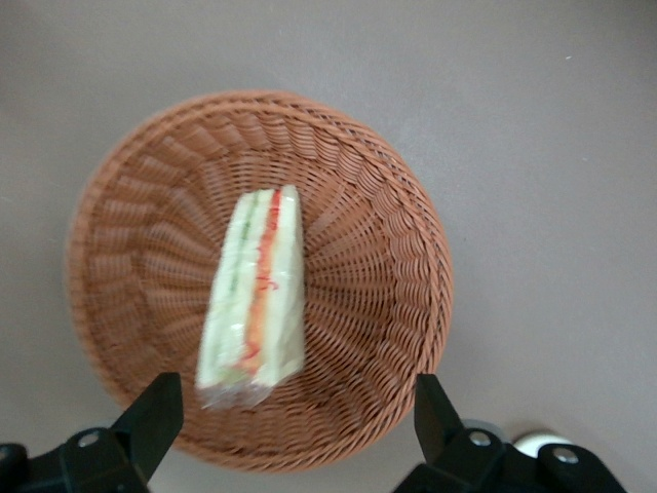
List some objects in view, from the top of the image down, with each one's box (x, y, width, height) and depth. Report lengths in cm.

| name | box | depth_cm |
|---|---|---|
| brown wicker basket | [68, 91, 384, 380] | 33.5 |
| wrapped sandwich | [196, 186, 108, 222] | 23.3 |

